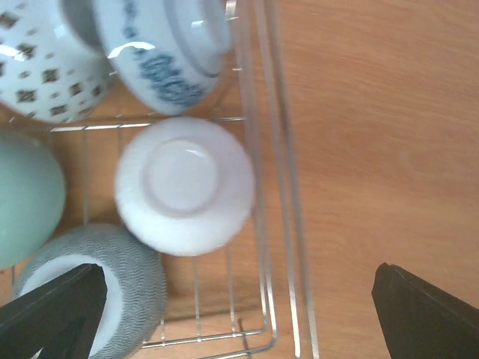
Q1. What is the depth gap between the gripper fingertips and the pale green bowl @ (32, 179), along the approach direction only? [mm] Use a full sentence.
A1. Counting only the direction the gripper points, the pale green bowl @ (32, 179) is ahead of the jaw tips by 127 mm.

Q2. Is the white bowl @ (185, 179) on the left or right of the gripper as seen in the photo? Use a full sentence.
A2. To bring the tool in line with the white bowl @ (185, 179), nudge it left.

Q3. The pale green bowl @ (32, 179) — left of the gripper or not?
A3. Yes.

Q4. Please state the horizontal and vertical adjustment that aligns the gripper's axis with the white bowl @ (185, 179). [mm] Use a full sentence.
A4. To center the white bowl @ (185, 179) on the tool axis, the gripper moves 39 mm left and 20 mm down.

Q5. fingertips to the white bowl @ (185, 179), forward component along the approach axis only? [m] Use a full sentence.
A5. For the fingertips to be even with the white bowl @ (185, 179), the arm must advance 0.116 m.

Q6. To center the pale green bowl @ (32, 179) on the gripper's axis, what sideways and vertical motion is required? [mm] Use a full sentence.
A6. The sideways and vertical offset from the gripper's axis to the pale green bowl @ (32, 179) is 159 mm left and 27 mm down.

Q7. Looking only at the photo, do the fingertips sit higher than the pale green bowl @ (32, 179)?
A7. No.

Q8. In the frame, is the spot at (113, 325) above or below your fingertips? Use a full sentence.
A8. The spot at (113, 325) appears below the fingertips in the frame.

